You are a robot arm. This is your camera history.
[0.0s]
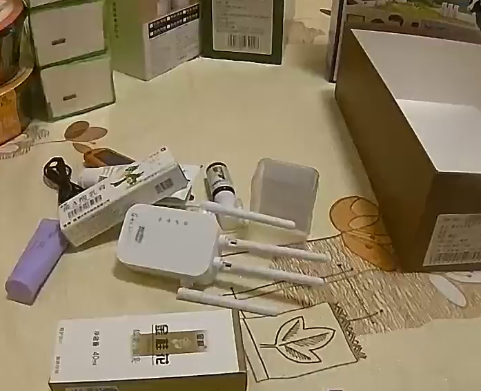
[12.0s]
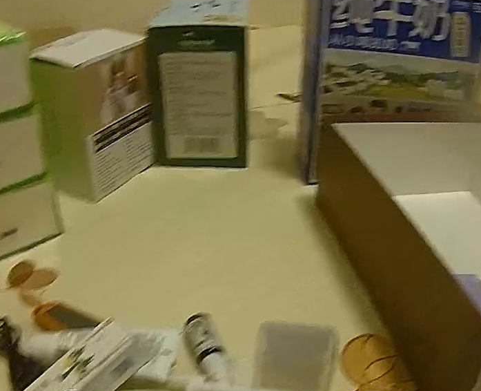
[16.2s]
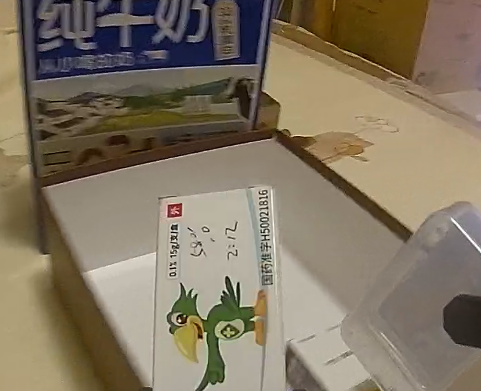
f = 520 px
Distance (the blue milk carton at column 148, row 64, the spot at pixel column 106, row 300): 0.216 metres.
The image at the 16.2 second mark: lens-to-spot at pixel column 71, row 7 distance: 0.384 metres.
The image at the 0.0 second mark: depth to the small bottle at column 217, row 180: 0.538 metres.
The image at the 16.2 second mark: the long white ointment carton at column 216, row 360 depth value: 0.134 metres.
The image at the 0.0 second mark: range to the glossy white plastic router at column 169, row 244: 0.440 metres.
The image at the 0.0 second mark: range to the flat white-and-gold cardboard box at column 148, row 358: 0.351 metres.
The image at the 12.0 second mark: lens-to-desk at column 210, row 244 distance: 0.569 metres.
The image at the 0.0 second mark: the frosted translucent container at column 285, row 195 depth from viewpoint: 0.460 metres.
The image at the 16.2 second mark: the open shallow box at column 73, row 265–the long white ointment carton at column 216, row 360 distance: 0.235 metres.
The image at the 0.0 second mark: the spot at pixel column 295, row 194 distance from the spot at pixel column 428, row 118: 0.346 metres.
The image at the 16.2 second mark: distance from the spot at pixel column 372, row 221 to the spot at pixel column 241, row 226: 0.297 metres.
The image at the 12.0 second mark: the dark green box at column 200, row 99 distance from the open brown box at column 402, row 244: 0.356 metres.
